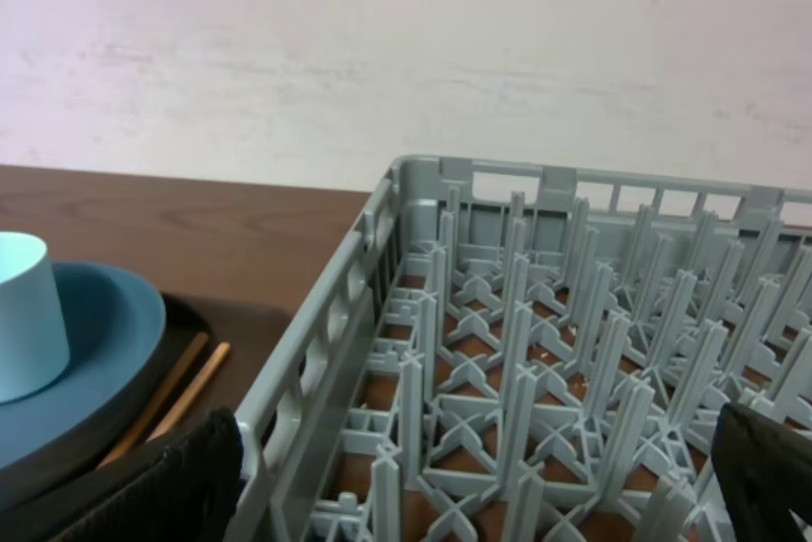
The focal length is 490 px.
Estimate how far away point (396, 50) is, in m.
0.52
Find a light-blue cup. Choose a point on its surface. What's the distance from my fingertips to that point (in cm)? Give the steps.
Where the fingertips would meet: pixel (465, 448), depth ≈ 9.5 cm
Light-blue cup: pixel (27, 331), depth ≈ 27.6 cm
Ahead = object depth - fingertip depth = 27.6 - 9.5 = 18.1 cm
Right of the fingertips ≈ -25.0 cm
Down from the fingertips ≈ 0.1 cm
Straight-line distance = sqrt(ahead^2 + right^2 + down^2) = sqrt(18.1^2 + (-25.0)^2 + 0.1^2) = 30.9 cm
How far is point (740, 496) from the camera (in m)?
0.09
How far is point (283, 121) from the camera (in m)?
0.56
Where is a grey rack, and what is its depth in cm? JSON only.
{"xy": [552, 322], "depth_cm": 37.4}
